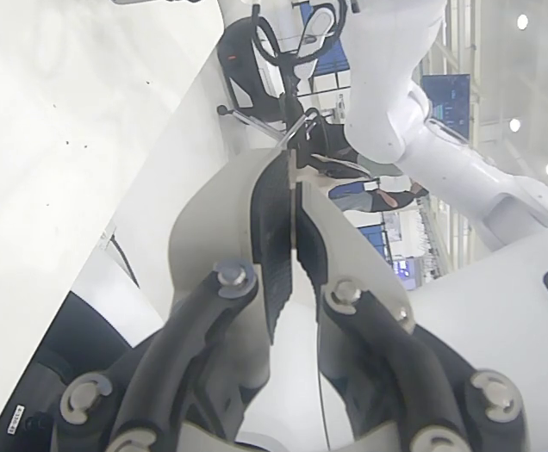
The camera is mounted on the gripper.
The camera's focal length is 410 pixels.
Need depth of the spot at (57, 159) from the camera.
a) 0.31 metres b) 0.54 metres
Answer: a
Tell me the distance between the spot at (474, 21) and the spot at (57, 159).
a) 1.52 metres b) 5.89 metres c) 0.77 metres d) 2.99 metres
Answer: b
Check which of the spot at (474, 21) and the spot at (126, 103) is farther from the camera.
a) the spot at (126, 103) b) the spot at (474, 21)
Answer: b
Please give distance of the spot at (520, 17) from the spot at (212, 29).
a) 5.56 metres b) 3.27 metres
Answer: a
